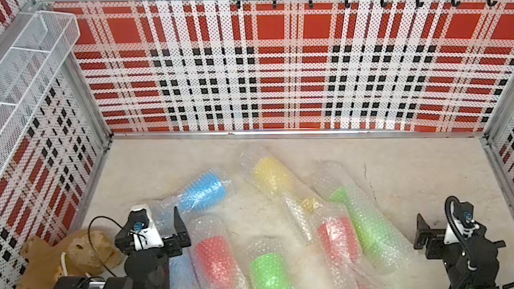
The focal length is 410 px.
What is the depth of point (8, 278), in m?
0.842
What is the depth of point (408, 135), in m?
1.283
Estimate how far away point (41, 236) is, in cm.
96.4
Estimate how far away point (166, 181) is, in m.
1.125
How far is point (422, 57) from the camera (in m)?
1.092
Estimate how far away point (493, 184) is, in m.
1.121
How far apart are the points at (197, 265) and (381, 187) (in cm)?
53.3
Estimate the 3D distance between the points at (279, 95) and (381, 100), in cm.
30.5
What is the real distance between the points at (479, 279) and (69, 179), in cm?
101.0
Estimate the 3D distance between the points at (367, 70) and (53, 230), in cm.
91.6
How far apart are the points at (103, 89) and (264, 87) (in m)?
0.451
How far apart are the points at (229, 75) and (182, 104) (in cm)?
18.4
